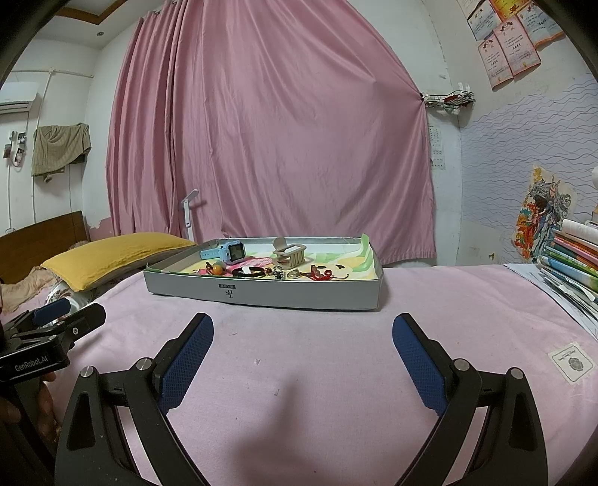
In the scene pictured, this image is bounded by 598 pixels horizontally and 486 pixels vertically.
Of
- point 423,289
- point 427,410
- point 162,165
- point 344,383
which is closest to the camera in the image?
point 427,410

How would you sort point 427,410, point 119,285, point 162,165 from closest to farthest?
point 427,410
point 119,285
point 162,165

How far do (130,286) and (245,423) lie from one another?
35.4 cm

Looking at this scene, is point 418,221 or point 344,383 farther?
point 418,221

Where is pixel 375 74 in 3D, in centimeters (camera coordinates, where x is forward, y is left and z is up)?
(95.4, -41.7, 99.9)

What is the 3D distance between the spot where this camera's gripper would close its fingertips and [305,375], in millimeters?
76

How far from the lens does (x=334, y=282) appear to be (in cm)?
24.4

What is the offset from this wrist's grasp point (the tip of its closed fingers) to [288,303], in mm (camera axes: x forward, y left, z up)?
(134, 16, -22)

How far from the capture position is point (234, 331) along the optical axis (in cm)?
23.0

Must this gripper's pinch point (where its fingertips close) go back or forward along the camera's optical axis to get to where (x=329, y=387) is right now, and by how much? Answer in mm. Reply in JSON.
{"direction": "forward", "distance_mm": 26}

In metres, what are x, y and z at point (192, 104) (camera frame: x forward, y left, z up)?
(1.195, 0.742, 1.013)

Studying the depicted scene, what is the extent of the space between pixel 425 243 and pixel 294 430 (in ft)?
4.358

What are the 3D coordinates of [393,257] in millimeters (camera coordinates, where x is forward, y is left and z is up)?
(1282, -544, -29)

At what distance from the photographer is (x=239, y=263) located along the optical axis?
0.443m

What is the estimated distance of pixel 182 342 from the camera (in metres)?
0.081

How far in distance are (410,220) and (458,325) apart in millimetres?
1125

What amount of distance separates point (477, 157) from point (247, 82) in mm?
1443

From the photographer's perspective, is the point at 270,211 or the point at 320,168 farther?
the point at 270,211

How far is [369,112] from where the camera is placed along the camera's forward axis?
105.7 centimetres

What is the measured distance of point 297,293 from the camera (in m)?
0.256

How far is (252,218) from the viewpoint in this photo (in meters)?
1.386

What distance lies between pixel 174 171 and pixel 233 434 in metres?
1.601

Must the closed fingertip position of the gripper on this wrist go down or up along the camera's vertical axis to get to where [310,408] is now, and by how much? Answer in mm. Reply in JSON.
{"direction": "down", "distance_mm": 74}

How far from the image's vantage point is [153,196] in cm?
141.3

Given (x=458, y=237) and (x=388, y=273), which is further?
(x=458, y=237)

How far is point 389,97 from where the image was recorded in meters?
0.999

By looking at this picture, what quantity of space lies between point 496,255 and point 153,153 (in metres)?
2.159
